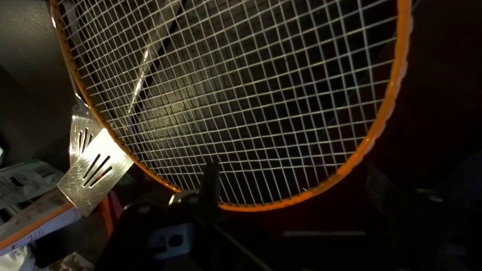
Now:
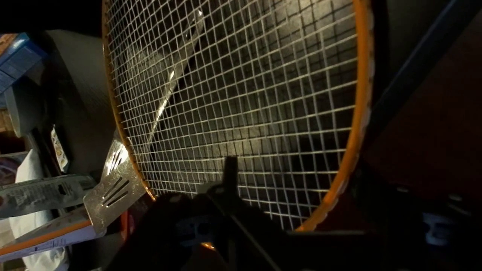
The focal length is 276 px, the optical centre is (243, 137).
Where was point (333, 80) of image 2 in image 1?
[347, 29]
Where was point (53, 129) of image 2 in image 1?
out of view
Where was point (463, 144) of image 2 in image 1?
[457, 72]
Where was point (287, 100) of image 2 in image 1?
[299, 52]
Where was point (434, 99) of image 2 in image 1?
[436, 39]
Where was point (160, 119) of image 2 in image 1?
[142, 86]
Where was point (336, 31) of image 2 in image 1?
out of view
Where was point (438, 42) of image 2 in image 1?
out of view
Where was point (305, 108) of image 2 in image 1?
[319, 58]
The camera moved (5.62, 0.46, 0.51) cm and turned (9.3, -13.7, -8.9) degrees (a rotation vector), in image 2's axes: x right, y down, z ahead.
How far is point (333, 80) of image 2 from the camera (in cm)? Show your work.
Same point in image 1: (347, 29)
Lens distortion: small
Corrected for the turn = (347, 29) rotated by (-9.3, 13.7, 8.9) degrees = (438, 91)
Disparity in x = 438 − 333 = 105 px
Pixels from centre = 438 − 243 = 195 px
Depth = (focal length × move right − pixels from centre × move ahead) / disparity = (276 × 5.62 − 195 × 0.51) / 105 = (1551.12 − 99.45) / 105 = 1451.67 / 105 = 13.8 cm
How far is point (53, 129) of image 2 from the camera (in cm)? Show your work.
Same point in image 1: out of view, so can't triangulate
Estimated depth ≈ 61.6 cm
